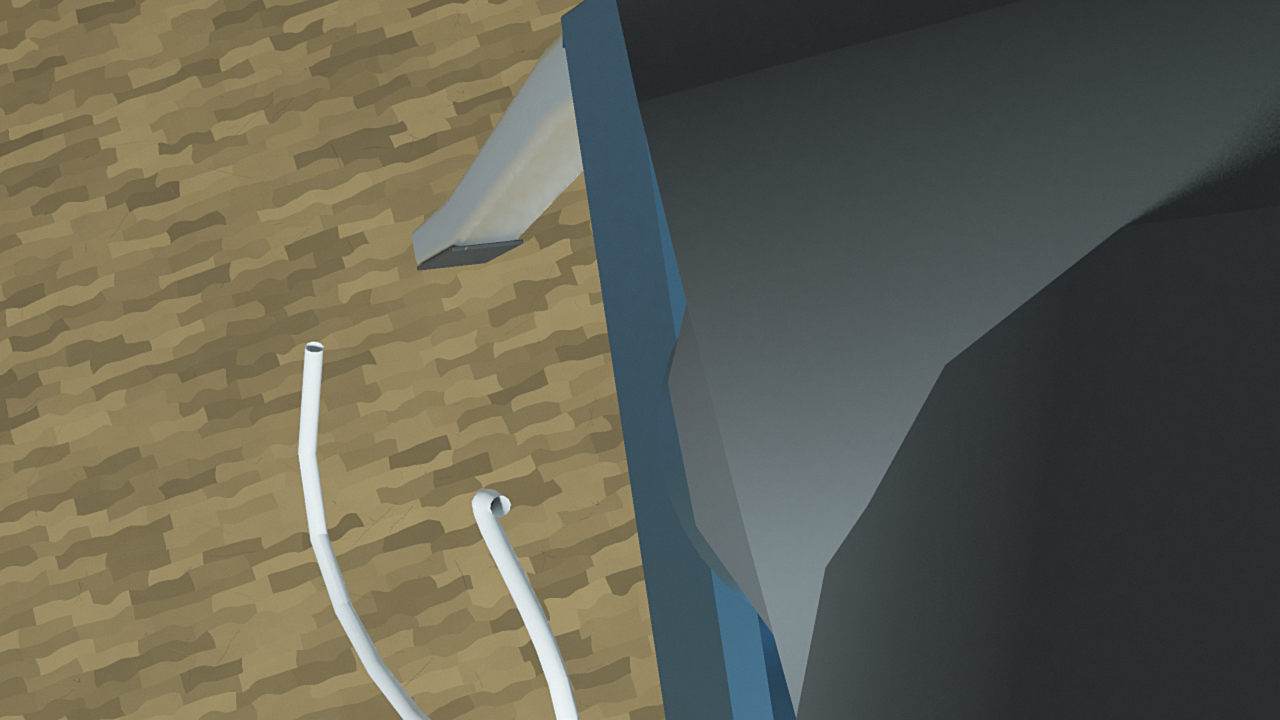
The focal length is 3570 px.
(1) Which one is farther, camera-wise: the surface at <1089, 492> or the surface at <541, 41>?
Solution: The surface at <541, 41> is the farther one.
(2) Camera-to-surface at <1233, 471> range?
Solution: I'd say 29.1 cm.
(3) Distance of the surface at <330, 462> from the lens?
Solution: Approximately 176.6 cm.
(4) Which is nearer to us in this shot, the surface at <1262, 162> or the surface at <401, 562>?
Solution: The surface at <1262, 162>, I think.
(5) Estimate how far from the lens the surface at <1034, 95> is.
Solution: Roughly 32.6 cm from the viewpoint.
